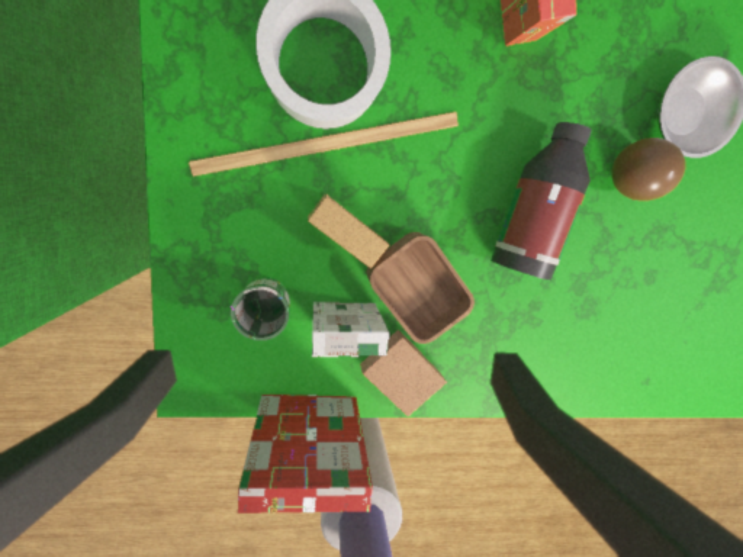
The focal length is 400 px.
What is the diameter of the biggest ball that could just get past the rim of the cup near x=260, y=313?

4 cm

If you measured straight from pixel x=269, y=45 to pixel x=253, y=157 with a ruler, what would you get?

9 cm

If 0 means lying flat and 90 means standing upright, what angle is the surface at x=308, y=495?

2°

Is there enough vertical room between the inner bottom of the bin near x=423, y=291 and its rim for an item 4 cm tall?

no

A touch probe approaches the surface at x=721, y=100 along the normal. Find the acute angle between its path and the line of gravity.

41°

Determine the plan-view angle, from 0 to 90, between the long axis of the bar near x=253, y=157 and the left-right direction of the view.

11°

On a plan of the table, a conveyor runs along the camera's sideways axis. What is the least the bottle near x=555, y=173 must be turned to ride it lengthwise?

74°

